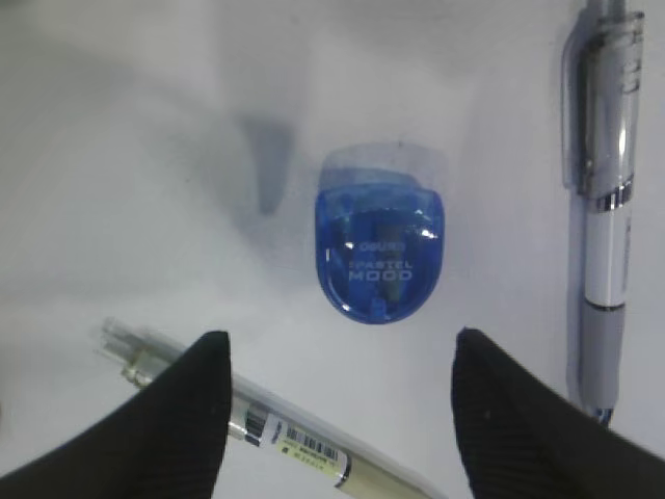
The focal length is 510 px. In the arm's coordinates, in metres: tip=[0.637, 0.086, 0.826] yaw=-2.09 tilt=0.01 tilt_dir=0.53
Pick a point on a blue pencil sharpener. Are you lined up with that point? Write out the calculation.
Blue pencil sharpener: pixel (381, 251)
Spot straight below the gripper: (341, 309)
Error right in the picture ≈ 0.012 m
Error up in the picture ≈ 0.018 m
Picture right, in the arm's axes = (cos(yaw), sin(yaw)) = (cos(-2.09), sin(-2.09)) = (-0.496, -0.868)
Picture up, in the arm's axes = (-sin(yaw), cos(yaw)) = (0.868, -0.496)
Move = error right · picture right + error up · picture up = 0.012 · (-0.496, -0.868) + 0.018 · (0.868, -0.496) = (0.010, -0.019) m
Target = tip + move = (0.637, 0.086) + (0.010, -0.019) = (0.647, 0.067) m
Length of the move = √(0.010² + (-0.019)²) = 0.021 m
Lined up (within 0.02 m)? 0.021 ≥ 0.02, so no
